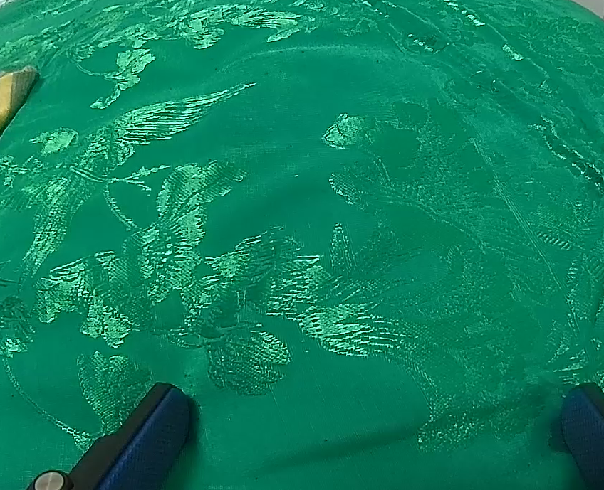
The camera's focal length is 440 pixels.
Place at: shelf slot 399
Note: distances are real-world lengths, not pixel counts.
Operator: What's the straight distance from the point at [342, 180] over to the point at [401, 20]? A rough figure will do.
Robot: 5 inches or so.
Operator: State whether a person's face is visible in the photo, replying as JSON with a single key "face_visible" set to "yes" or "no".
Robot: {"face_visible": "no"}
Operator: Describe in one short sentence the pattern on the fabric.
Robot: The fabric has a shiny woven pattern of flowers, leaves and feathery shapes.
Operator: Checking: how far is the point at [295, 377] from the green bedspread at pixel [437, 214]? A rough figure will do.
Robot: They're about 2 inches apart.
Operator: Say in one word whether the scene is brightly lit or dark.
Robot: Bright
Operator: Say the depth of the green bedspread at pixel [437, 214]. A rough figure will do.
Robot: 5 inches.
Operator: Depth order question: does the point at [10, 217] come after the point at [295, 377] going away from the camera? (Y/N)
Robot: Y
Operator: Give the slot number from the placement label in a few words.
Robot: Shelf slot 399
